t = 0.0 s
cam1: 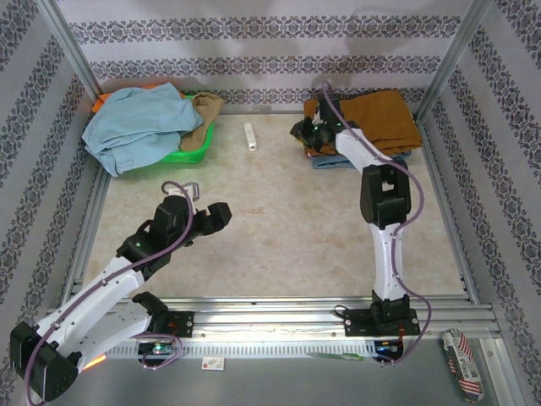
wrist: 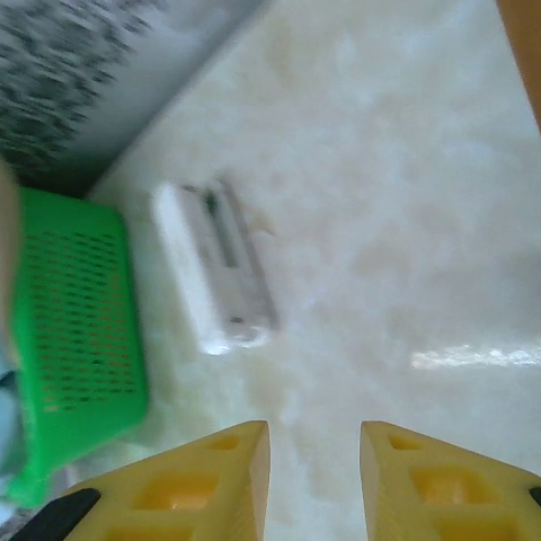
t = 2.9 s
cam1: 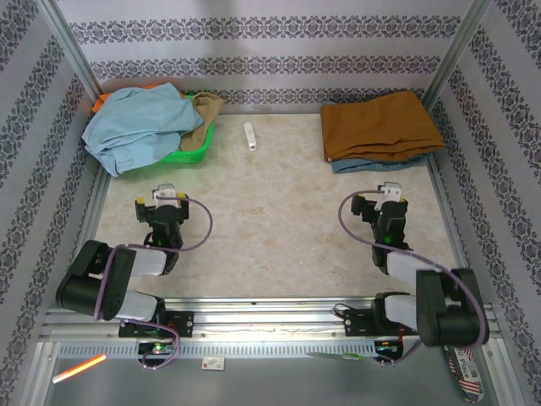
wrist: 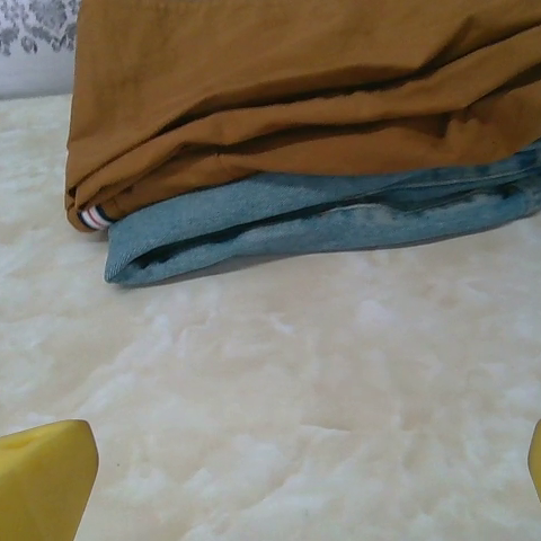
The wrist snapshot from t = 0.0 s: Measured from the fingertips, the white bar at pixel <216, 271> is 6.4 inches away.
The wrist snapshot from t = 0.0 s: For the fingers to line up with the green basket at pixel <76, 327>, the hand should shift 7.0 inches to the left.
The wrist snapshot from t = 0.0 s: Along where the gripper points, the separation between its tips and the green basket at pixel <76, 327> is 8.4 inches.
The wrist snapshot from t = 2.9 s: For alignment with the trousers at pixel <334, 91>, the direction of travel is right.
